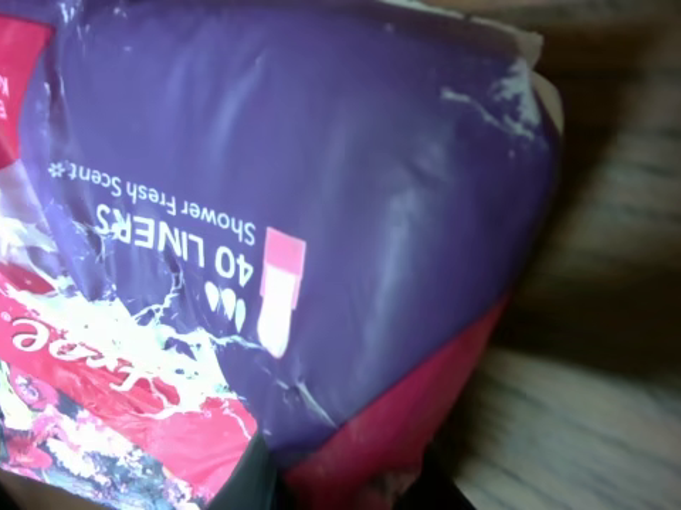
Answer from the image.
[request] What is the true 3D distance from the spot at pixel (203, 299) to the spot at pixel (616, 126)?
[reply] 73 millimeters
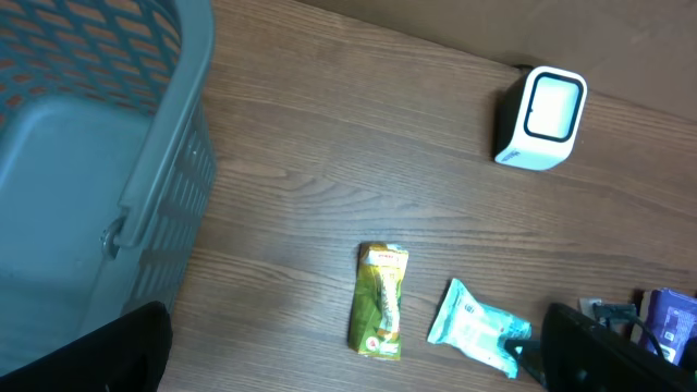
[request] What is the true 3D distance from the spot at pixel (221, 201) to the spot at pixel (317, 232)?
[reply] 128 millimeters
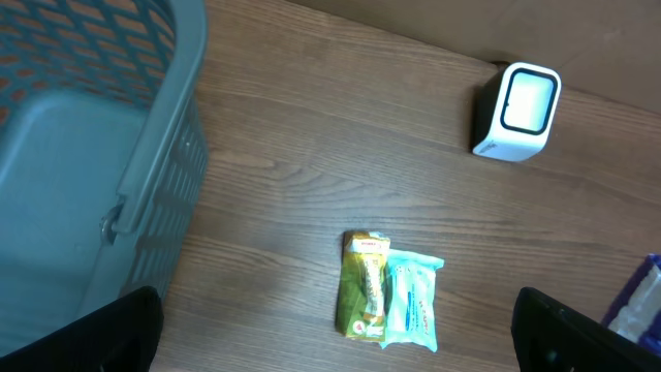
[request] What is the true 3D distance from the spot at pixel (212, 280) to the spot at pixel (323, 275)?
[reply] 146 millimeters
